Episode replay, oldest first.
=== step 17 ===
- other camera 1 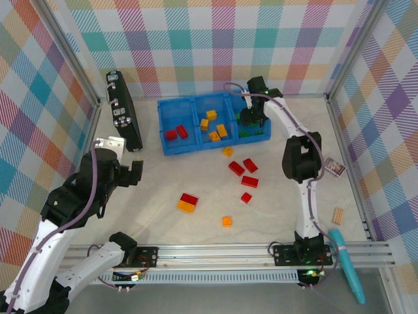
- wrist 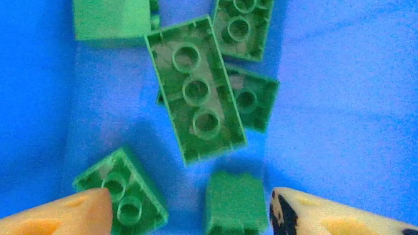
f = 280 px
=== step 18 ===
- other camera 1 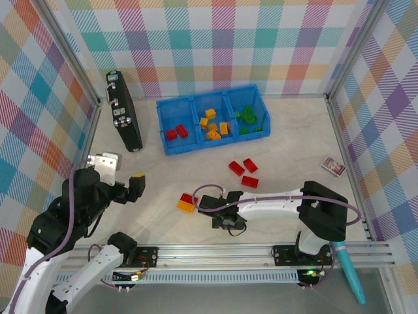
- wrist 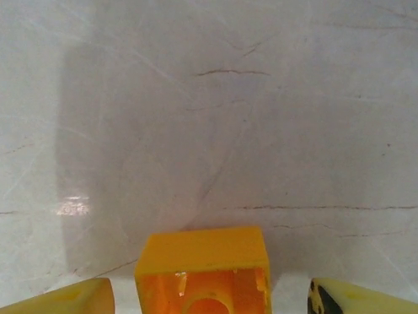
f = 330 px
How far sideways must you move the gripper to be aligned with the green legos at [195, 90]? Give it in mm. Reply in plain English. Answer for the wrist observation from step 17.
3 millimetres right.
